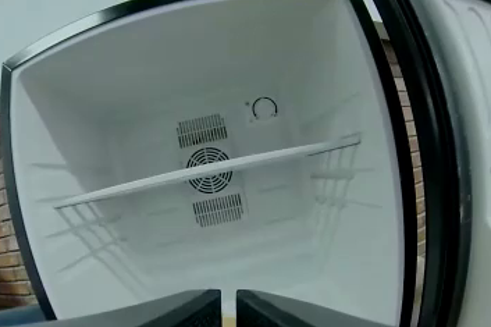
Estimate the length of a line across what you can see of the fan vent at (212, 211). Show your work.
Physical size ≈ 9.0 cm
Endpoints: (196, 215), (242, 205)
Size in pixels = √((242 - 196)² + (215 - 205)²) = 47 px
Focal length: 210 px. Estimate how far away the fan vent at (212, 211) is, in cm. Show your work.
Depth = focal length · physical size / size in pixels = 210 · 9.0 / 47 = 40.2 cm
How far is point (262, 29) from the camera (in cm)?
21.3
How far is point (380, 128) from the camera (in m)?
0.181
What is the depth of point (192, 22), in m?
0.186
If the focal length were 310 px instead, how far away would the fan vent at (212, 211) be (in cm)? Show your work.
Depth = focal length · physical size / size in pixels = 310 · 9.0 / 47 = 59.4 cm
